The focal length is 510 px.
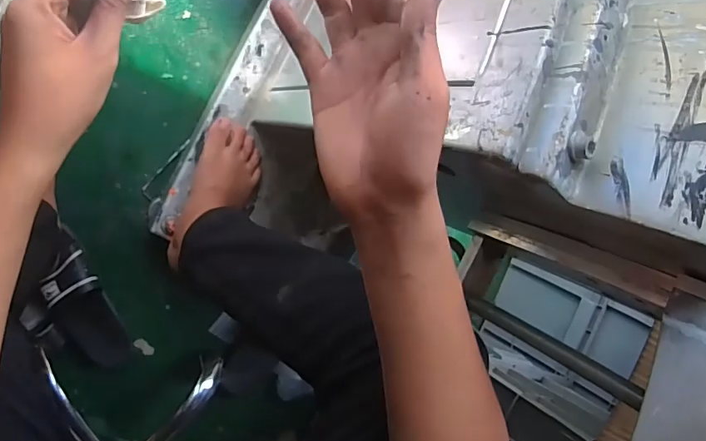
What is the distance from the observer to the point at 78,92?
239 millimetres

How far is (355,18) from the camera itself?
0.288 meters

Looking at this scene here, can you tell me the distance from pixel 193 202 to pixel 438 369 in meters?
0.499

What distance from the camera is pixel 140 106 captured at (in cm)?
78.3

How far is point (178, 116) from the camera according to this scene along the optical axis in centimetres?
82.7

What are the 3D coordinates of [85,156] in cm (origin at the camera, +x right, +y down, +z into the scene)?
(-43.8, -10.8, 75.9)

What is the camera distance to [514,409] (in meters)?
0.725

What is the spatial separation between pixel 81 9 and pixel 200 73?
0.602 meters

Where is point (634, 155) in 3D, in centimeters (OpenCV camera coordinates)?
(17.7, -3.7, 27.9)

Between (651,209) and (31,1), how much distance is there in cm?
35.6

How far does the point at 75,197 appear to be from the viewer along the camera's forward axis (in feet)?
2.486

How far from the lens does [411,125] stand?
0.802 feet

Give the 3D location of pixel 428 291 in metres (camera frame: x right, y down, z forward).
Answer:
(0.044, 0.039, 0.289)

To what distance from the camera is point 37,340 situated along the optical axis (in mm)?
730

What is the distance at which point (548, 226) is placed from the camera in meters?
0.416
